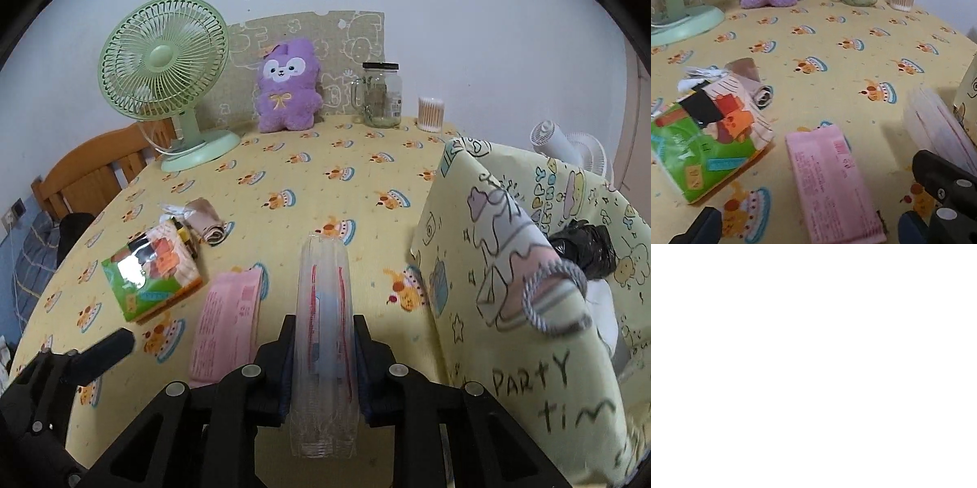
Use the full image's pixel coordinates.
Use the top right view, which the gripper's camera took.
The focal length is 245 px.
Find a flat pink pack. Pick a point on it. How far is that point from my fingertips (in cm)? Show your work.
Where the fingertips would meet: pixel (808, 206), depth ≈ 13.1 cm
Flat pink pack: pixel (830, 183), depth ≈ 14.2 cm
Ahead = object depth − fingertip depth = 14.2 − 13.1 = 1.1 cm
Right of the fingertips ≈ 1.3 cm
Down from the fingertips ≈ -1.1 cm
Total distance = √(ahead² + right² + down²) = √(1.1² + 1.3² + (-1.1)²) = 2.0 cm
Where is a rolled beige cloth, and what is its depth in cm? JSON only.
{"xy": [751, 77], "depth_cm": 20.4}
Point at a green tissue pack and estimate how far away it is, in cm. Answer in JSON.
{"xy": [707, 140], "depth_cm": 13.2}
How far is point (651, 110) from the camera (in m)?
0.21
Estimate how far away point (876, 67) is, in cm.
26.3
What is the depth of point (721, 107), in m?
0.14
